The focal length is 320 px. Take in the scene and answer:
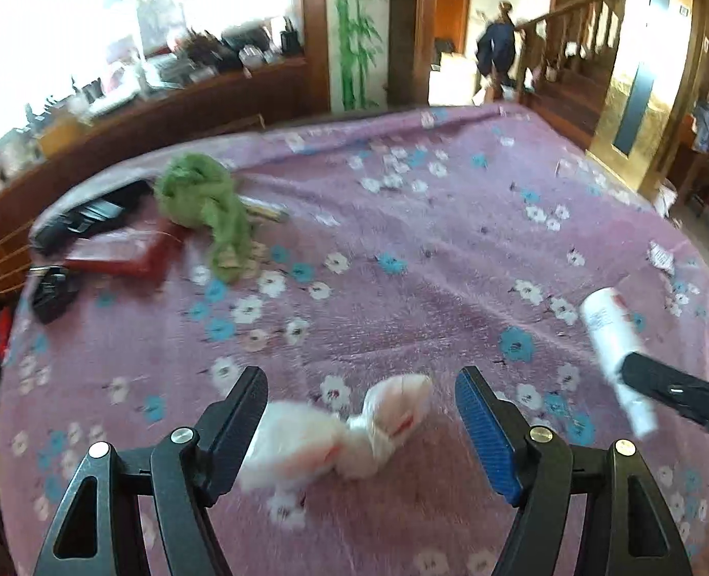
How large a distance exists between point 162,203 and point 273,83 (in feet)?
1.28

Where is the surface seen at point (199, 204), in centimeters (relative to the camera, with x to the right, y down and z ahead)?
(-14.2, -7.6, 25.6)

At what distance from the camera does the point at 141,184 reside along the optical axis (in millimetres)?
318

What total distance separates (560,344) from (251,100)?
2.025ft

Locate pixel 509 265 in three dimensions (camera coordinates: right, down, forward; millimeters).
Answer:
(133, -19, 249)

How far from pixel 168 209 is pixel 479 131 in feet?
1.42

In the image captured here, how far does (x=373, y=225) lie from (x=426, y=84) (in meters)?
0.58

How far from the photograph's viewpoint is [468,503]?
137 millimetres

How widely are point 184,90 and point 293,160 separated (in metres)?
0.32

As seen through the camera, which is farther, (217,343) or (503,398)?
(217,343)

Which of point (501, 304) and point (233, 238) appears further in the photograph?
point (233, 238)

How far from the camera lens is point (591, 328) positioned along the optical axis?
0.506 ft

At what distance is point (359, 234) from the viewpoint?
0.894 ft

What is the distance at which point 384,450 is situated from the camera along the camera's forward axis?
13.9 cm

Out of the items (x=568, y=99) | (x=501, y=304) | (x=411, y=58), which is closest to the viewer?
(x=501, y=304)

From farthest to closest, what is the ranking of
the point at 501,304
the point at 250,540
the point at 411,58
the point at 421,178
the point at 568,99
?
the point at 568,99
the point at 411,58
the point at 421,178
the point at 501,304
the point at 250,540

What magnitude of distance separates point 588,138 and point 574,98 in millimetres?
441

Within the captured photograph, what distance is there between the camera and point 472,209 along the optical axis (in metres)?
0.30

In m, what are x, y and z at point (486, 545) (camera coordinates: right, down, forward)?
(0.071, 0.142, 0.118)

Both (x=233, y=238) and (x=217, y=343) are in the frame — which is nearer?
(x=217, y=343)

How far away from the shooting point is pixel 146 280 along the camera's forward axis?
0.24 meters

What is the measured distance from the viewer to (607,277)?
0.23m

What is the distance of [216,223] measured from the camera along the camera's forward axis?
9.74 inches
